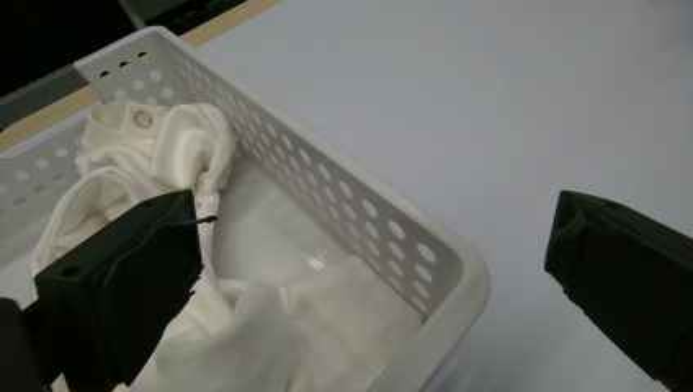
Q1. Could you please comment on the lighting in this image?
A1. The lighting is rather dim, with the gripper fingers appearing very dark.

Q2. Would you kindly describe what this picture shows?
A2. Two dark gripper fingers are spread apart in front of a white perforated plastic basket with crumpled cream-white fabric inside.

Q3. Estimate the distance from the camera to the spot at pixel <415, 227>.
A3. 12.8 centimetres

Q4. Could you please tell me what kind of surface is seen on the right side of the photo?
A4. A plain, pale grey or white surface

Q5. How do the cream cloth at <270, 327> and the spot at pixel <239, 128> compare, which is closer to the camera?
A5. the cream cloth at <270, 327>

